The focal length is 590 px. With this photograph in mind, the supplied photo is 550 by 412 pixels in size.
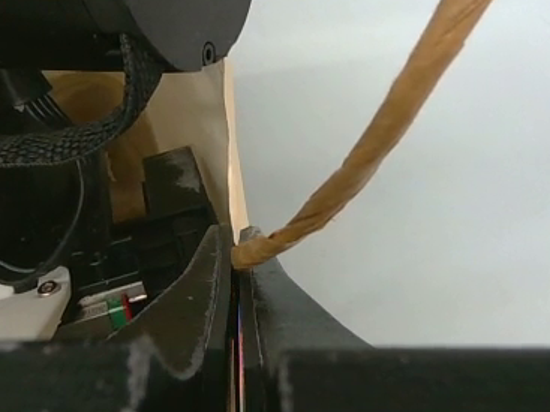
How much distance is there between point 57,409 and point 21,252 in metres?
0.153

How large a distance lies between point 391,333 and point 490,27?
26.4 cm

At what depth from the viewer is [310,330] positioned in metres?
0.086

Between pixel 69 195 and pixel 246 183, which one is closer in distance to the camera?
pixel 69 195

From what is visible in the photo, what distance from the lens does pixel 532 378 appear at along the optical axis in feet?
0.118

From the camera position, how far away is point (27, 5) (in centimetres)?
10.3

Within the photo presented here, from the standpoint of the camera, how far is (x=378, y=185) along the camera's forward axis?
0.435 m

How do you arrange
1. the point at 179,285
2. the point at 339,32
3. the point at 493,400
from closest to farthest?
the point at 493,400
the point at 179,285
the point at 339,32

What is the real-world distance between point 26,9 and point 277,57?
356 millimetres

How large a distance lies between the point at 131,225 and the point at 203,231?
2.5cm

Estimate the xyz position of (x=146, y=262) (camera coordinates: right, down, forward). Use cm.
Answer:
(-4.2, 1.8, 19.1)

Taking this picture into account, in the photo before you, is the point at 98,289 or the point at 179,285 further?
the point at 98,289

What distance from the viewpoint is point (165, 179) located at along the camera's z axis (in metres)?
0.229

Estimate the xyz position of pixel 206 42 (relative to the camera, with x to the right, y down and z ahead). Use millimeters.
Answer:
(-15, -35, 123)

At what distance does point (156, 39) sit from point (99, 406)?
8.4 centimetres

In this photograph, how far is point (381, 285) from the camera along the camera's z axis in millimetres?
415

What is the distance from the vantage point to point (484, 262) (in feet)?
1.421

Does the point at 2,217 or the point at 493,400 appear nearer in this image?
the point at 493,400

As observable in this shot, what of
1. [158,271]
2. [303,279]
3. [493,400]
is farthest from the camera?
[303,279]

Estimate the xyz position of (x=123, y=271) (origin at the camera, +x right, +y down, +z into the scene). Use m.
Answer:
(-0.048, 0.020, 0.185)

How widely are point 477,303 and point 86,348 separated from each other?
1.378 feet

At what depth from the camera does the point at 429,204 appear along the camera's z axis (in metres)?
0.438

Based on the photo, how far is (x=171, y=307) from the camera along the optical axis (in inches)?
3.74
